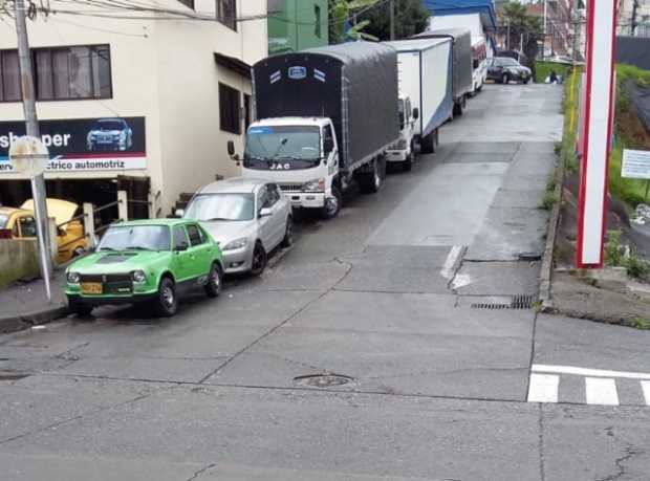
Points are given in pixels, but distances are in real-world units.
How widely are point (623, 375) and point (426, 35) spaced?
30.2 metres

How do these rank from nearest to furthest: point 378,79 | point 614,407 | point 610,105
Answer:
point 614,407 < point 610,105 < point 378,79

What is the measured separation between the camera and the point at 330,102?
903 inches

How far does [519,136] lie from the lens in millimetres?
36719

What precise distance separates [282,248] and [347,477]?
46.7 ft

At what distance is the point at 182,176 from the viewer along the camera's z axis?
2592 cm

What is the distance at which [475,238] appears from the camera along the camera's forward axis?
67.7 feet

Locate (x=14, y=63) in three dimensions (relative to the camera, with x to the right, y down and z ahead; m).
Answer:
(-8.78, -5.00, 24.81)

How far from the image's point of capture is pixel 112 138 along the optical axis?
966 inches

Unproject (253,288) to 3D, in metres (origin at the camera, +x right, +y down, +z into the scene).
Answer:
(-1.44, 0.96, 17.56)

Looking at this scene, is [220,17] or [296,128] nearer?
[296,128]

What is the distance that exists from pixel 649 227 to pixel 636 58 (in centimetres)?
2801

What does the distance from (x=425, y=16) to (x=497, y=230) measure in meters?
42.4

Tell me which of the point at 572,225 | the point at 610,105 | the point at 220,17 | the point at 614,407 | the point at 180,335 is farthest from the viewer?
the point at 220,17

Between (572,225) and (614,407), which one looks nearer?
(614,407)

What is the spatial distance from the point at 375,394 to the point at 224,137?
2127cm

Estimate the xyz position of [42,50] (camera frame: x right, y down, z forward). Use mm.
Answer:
(-7975, -5356, 24797)

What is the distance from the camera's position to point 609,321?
45.9 feet

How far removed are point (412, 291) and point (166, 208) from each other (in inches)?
408

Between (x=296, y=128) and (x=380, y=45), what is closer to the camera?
(x=296, y=128)

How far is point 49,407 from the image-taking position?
9.45 m

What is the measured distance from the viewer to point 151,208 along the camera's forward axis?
951 inches

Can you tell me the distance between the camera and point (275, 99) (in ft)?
76.1
